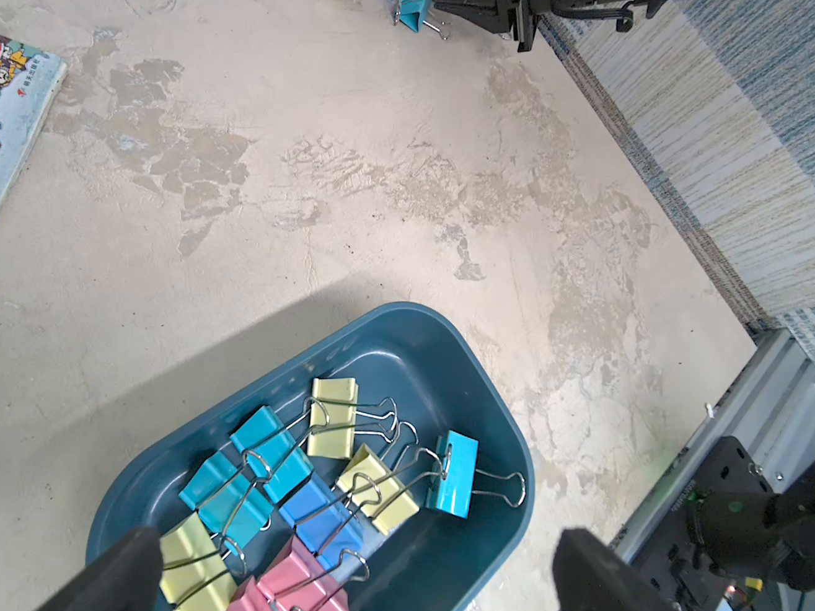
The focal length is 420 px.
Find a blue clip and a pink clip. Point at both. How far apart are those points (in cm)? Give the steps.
Blue clip: at (260, 434), depth ≈ 26.7 cm
Pink clip: at (289, 587), depth ≈ 24.8 cm
Gap across the image ≈ 8.3 cm
Depth gap = 26.7 - 24.8 = 1.9 cm
Distance = √(gap across the image² + depth gap²) = √(8.3² + 1.9²) = 8.5 cm
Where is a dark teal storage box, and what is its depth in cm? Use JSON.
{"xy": [405, 351], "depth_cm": 33.0}
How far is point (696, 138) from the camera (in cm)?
51.8
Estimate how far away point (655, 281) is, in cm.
48.1
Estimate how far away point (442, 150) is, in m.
0.428
